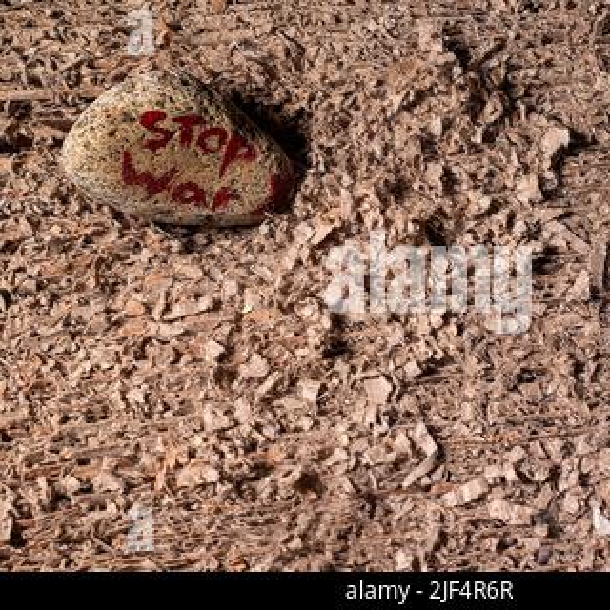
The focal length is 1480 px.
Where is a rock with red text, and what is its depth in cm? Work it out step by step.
Position in the image: (176, 155)
Edges: (71, 128), (294, 183)
Span in the image = sqrt((294 - 71)^2 + (183 - 128)^2) = 230 px
Physical span: about 4.9 cm
Distance from the camera = focal length * physical span / span in the image = 1480 * 4.9 / 230 = 31.5 cm
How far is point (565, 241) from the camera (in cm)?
32.3
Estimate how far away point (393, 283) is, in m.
0.32
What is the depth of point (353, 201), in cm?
32.3
